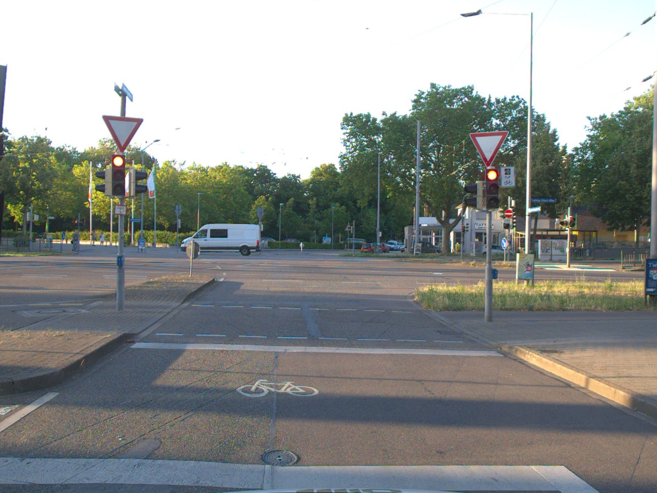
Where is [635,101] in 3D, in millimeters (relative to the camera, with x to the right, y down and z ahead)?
(33472, -15015, 72909)

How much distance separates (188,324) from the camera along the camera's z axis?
12.4 meters

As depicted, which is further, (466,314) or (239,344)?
(466,314)

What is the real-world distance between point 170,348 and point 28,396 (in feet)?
10.4

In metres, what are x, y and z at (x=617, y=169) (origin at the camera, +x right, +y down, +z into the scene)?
(26.41, -6.74, 61.12)

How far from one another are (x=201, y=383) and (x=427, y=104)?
59.0 meters

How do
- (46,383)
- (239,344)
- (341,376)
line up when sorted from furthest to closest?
(239,344)
(341,376)
(46,383)

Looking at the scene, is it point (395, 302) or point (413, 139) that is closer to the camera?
point (395, 302)

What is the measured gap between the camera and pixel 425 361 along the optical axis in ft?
30.2

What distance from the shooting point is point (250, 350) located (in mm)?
9645

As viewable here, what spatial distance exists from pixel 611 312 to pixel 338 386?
1068cm

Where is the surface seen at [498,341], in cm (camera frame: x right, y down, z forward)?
(292, 155, 1147)

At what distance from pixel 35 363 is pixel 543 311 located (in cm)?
1226

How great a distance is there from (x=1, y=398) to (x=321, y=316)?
8.61 m

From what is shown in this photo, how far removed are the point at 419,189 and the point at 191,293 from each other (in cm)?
4512

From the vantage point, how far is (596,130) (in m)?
74.5

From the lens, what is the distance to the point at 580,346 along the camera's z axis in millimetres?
10084

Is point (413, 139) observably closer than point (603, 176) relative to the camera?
No

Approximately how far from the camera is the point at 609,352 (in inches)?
375

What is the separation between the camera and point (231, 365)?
8495 mm

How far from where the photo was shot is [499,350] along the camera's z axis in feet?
34.5

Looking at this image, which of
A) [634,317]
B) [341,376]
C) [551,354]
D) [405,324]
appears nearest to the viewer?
[341,376]

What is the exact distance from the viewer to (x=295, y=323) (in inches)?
517
